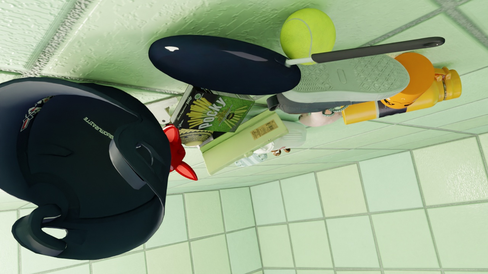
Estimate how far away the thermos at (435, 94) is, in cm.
73.7
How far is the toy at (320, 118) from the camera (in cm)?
85.2
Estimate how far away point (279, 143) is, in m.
0.866
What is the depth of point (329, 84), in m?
0.531
